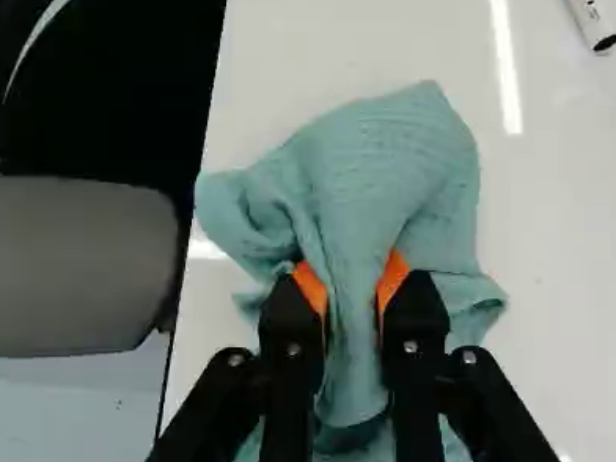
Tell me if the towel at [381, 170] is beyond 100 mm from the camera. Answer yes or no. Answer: Yes
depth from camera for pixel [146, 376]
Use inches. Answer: Roughly 37.8 in
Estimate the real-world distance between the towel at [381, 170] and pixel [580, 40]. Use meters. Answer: Roughly 0.226 m
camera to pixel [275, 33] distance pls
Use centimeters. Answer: Roughly 25.8 cm
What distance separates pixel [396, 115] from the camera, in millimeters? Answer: Roughly 147 mm
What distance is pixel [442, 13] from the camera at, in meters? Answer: Roughly 0.252 m
